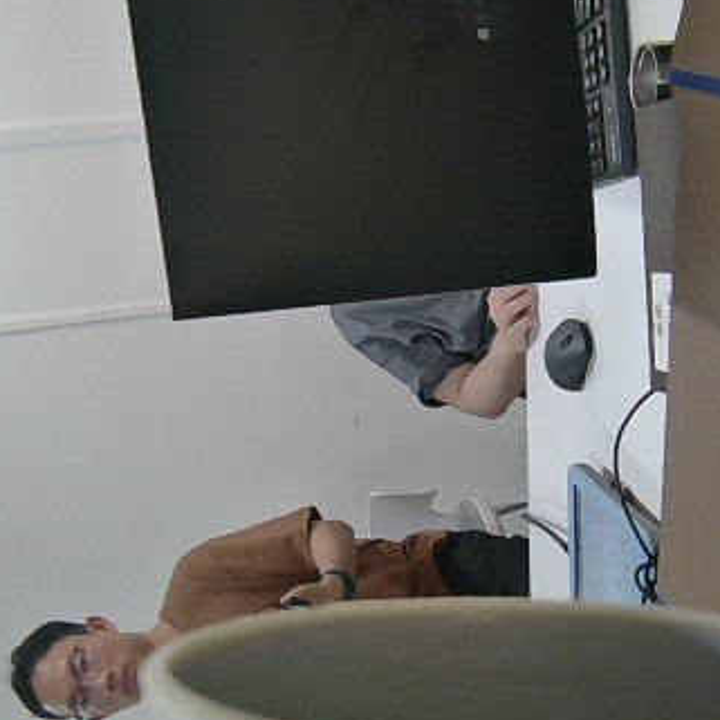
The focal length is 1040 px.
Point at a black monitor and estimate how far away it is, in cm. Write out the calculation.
Location: (364, 113)
Endpoints: (147, 133), (582, 87)
Apparent size = √((582 − 147)² + (133 − 87)²) = 437 px
Real size ≈ 31.7 cm
Depth = focal length × real size ÷ apparent size = 1040 × 31.7 ÷ 437 = 75.4 cm
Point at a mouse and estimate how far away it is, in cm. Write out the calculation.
Location: (568, 351)
Endpoints: (567, 319), (567, 389)
Apparent size = 389 − 319 = 70 px
Real size ≈ 8.4 cm
Depth = focal length × real size ÷ apparent size = 1040 × 8.4 ÷ 70 = 124.8 cm
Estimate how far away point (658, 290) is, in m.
0.84
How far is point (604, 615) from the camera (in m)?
0.16
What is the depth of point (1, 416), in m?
2.74
